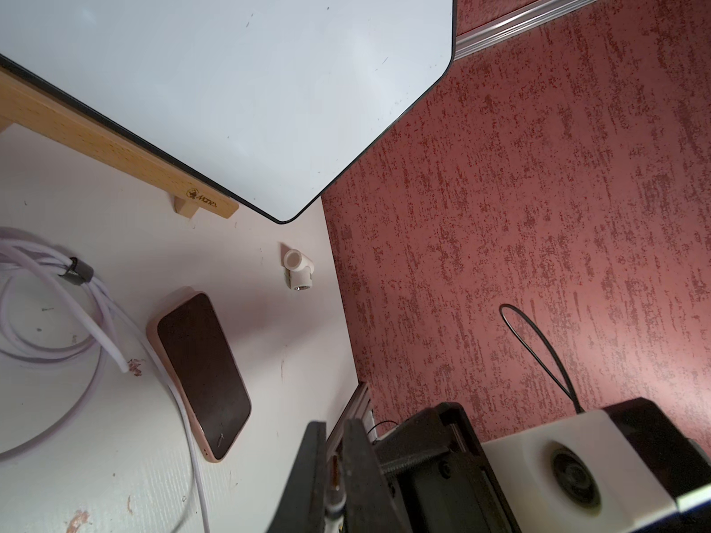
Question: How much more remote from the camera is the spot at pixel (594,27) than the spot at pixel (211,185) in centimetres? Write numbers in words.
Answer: forty-one centimetres

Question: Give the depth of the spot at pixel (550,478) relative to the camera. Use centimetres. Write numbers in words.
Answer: fourteen centimetres

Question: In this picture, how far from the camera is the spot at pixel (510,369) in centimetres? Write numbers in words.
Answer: seventy-five centimetres

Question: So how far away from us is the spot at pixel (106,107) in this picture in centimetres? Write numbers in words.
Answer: nineteen centimetres

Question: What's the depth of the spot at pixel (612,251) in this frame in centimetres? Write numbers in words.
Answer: seventy centimetres

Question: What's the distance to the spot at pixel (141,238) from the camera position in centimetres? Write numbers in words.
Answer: twenty-six centimetres

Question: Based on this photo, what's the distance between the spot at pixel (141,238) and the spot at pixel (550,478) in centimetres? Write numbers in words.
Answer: thirty-two centimetres

